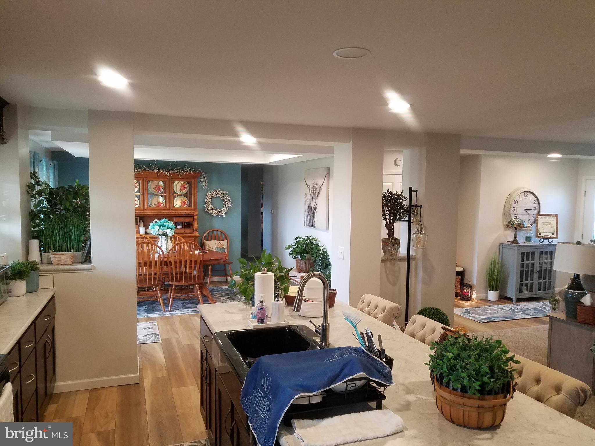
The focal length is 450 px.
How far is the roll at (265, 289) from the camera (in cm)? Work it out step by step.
Opposite edges: (266, 269), (266, 305)
Actual span ≈ 24.6 cm
Span in the image = 305 − 269 = 36 px
Depth = focal length × actual span ÷ span in the image = 450 × 24.6 ÷ 36 = 307.5 cm
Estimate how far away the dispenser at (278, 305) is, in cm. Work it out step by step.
Opposite edges: (278, 291), (277, 323)
Actual span ≈ 20.6 cm
Span in the image = √((278 − 277)² + (323 − 291)²) = 32 px
Depth = focal length × actual span ÷ span in the image = 450 × 20.6 ÷ 32 = 289.7 cm
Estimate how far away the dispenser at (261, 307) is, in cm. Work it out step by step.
Opposite edges: (260, 294), (261, 324)
Actual span ≈ 19.0 cm
Span in the image = √((261 − 260)² + (324 − 294)²) = 30 px
Depth = focal length × actual span ÷ span in the image = 450 × 19.0 ÷ 30 = 285.0 cm
